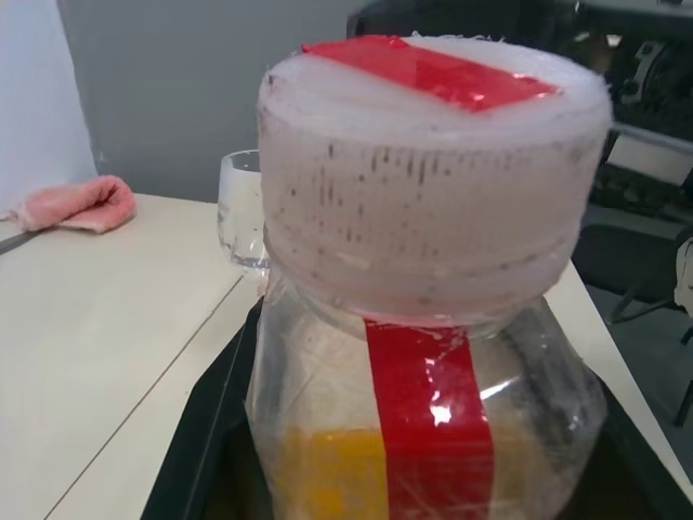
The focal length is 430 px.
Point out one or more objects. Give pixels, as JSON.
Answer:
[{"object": "wine glass", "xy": [244, 211]}]

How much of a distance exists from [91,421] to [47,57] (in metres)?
0.561

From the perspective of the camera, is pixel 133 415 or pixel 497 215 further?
pixel 133 415

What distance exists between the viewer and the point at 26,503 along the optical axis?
242 millimetres

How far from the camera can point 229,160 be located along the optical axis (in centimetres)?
28.2

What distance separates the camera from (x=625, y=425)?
2.52 inches

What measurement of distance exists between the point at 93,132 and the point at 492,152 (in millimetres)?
775

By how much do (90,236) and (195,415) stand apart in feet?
1.826

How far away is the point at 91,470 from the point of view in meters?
0.260

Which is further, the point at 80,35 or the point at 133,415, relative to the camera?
the point at 80,35

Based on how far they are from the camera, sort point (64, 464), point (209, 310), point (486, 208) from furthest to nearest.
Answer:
point (209, 310) → point (64, 464) → point (486, 208)

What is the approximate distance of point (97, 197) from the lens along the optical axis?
21.51 inches

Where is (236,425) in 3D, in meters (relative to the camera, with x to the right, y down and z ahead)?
(-0.015, 0.023, 0.060)

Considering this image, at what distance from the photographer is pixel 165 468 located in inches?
2.30

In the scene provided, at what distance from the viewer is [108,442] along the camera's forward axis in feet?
0.906

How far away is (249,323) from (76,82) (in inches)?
29.43

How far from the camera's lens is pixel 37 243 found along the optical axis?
51.0cm

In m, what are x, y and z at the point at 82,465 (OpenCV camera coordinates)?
(-0.164, 0.128, 0.263)
